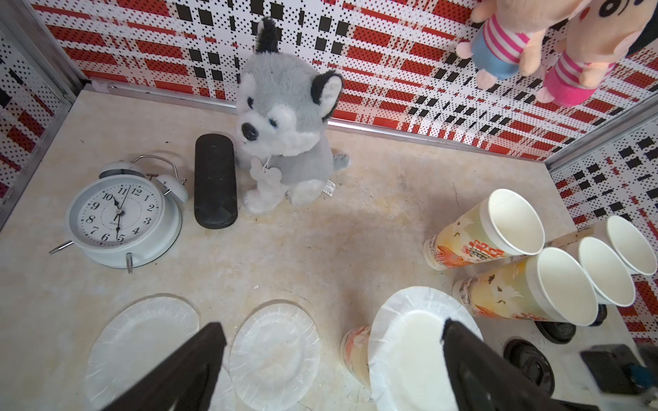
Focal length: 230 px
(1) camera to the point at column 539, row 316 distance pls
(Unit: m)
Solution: roughly 0.298 m
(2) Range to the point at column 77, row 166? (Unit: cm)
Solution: roughly 35.3 cm
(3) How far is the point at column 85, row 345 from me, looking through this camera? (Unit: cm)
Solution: roughly 27.5 cm
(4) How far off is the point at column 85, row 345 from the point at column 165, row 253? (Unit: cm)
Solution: roughly 12.0 cm
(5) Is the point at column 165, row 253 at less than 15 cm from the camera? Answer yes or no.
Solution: no
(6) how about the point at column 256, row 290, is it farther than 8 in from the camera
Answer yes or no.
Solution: yes
